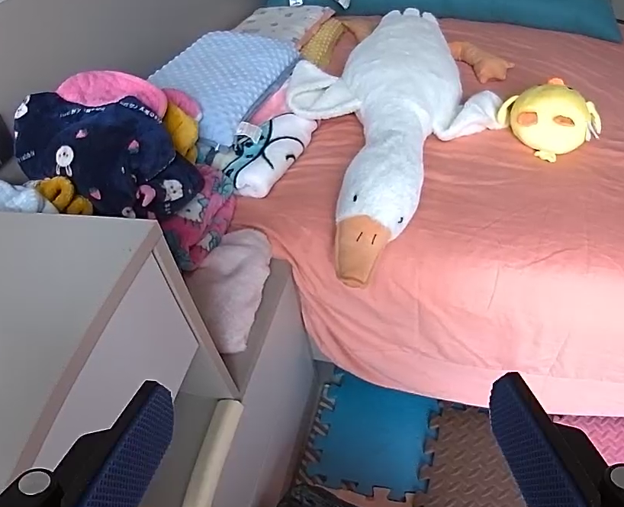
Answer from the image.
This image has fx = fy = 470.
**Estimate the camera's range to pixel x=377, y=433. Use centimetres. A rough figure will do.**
Its depth is about 99 cm.

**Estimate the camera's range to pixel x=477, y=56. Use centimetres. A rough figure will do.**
Its depth is about 116 cm.

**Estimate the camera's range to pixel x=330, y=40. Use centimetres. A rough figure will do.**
Its depth is about 138 cm.

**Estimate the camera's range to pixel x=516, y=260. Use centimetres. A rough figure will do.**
Its depth is about 72 cm.

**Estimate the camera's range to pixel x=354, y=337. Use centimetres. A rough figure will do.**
Its depth is about 88 cm.

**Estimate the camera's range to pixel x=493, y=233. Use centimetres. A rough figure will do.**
Its depth is about 74 cm.

